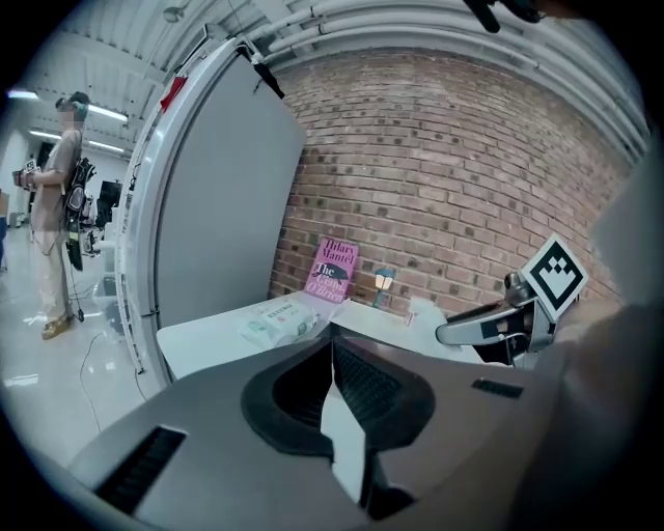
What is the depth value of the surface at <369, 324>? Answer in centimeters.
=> about 31.2 cm
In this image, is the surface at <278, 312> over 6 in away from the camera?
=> yes
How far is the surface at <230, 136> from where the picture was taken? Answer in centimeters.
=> about 34.4 cm
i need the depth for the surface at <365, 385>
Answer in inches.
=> about 2.6 in
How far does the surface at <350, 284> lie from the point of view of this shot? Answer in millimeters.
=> about 663 mm
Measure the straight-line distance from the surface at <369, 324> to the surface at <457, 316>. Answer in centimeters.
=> about 16.8 cm
